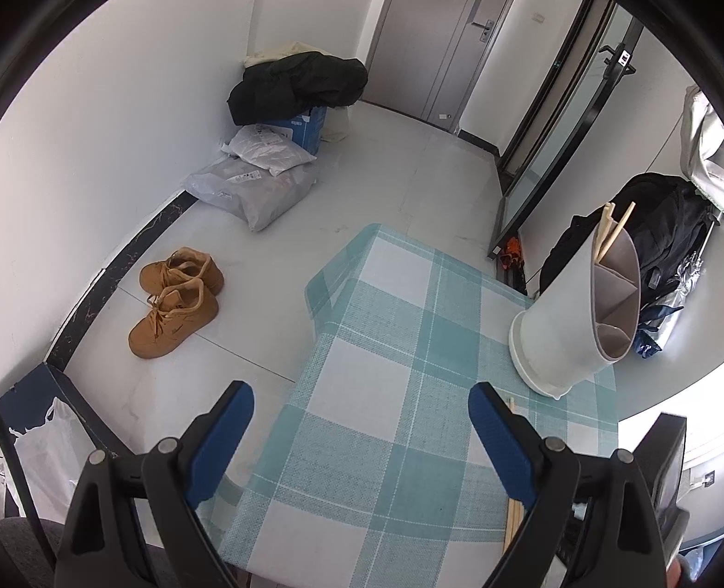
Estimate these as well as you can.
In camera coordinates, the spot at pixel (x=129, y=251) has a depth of 64 cm.
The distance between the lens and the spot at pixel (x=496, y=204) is 141 cm.
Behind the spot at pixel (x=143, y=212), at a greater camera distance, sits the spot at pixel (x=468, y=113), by 116 cm.
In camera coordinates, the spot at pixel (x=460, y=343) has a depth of 28 cm.
